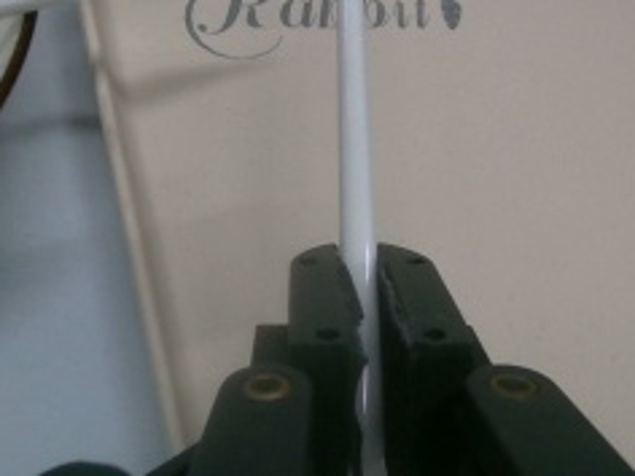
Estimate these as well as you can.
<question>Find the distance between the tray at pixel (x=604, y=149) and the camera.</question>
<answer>approximately 8.1 in</answer>
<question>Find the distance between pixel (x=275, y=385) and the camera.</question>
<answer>approximately 2.8 in</answer>
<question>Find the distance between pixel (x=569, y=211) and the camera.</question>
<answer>approximately 7.5 in</answer>
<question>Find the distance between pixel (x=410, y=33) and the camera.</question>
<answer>approximately 7.8 in</answer>
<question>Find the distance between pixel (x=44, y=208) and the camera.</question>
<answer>approximately 5.4 in</answer>
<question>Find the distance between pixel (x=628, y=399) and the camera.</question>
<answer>approximately 6.7 in</answer>
